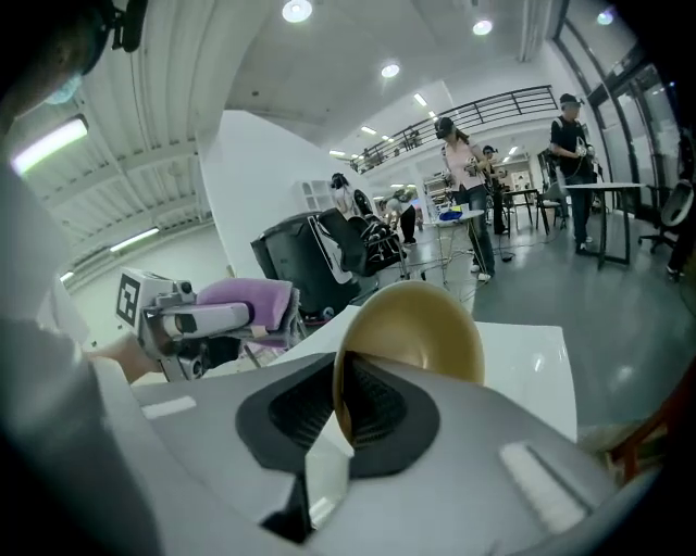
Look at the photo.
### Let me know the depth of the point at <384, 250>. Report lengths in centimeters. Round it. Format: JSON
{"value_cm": 143}

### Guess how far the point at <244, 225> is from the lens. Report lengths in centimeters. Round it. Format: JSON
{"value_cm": 156}

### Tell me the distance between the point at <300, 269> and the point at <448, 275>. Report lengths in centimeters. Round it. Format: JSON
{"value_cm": 163}

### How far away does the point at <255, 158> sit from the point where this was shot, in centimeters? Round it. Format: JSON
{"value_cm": 236}

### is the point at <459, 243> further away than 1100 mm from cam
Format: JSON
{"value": true}

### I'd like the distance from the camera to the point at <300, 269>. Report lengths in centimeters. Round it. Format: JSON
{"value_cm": 152}

